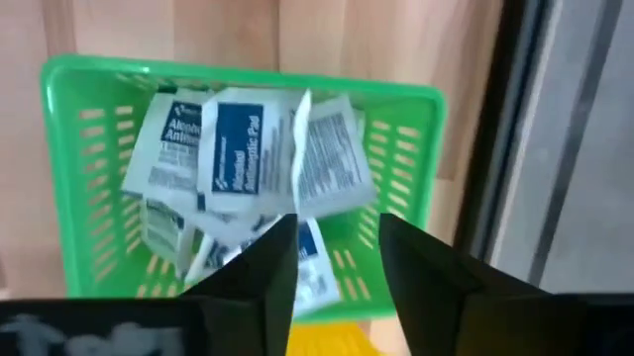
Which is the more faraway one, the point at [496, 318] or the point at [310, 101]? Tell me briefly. The point at [310, 101], I'd say.
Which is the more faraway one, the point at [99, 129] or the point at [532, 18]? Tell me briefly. The point at [532, 18], I'd say.
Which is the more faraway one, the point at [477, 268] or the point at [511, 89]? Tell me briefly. The point at [511, 89], I'd say.
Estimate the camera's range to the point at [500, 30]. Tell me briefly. It's roughly 0.194 meters from the lens.
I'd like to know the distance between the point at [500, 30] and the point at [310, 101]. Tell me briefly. That's roughly 0.139 meters.
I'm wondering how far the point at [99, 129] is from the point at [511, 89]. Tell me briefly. About 0.216 meters, straight-line.
